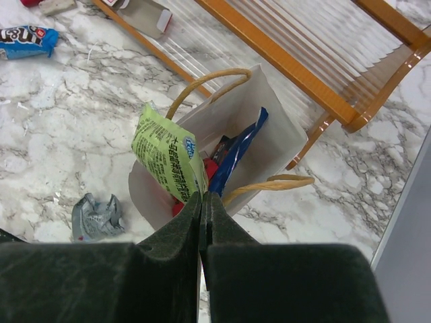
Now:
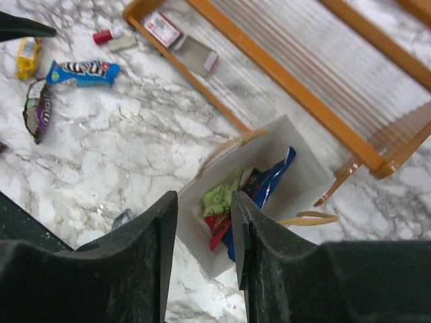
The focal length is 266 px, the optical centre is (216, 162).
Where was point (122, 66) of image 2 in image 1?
[61, 32]
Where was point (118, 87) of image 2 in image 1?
[59, 57]
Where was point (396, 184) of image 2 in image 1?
[365, 139]
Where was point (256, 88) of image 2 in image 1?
[217, 49]
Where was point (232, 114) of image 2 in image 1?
[194, 80]
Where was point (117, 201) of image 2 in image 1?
[75, 186]
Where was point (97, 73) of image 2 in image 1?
[30, 41]
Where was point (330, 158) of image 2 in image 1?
[301, 118]
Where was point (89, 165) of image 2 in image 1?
[37, 150]
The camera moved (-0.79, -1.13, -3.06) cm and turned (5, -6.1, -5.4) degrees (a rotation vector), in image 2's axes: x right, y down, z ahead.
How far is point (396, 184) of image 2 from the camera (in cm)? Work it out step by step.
Same point in image 1: (365, 139)
Lens distortion: small
Without the rotation = (365, 139) rotated by (-5, 6.1, 5.4) degrees = (405, 178)
Parallax in x = 405 − 396 = 9 px, too small to triangulate
Depth ≈ 45.0 cm
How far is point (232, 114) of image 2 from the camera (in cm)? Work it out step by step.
Same point in image 1: (194, 80)
Lens distortion: small
Without the rotation = (194, 80) rotated by (-5, 6.1, 5.4) degrees = (229, 105)
Parallax in y = 105 − 114 = -9 px, too small to triangulate
Depth ≈ 45.9 cm
